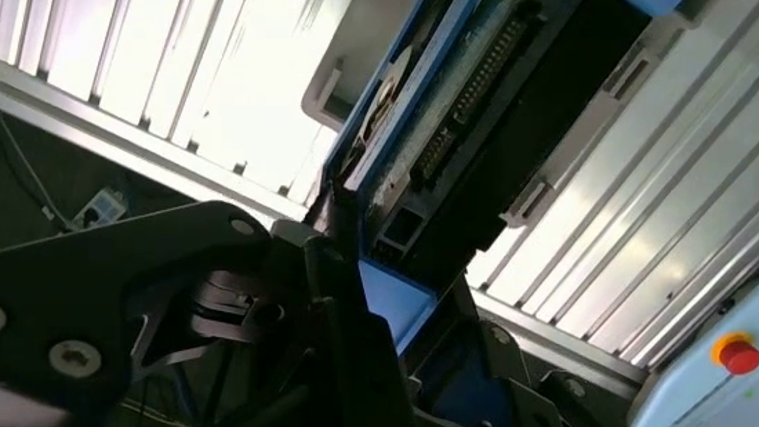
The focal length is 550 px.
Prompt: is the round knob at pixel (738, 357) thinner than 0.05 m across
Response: yep

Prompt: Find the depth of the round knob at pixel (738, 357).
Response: 0.464 m

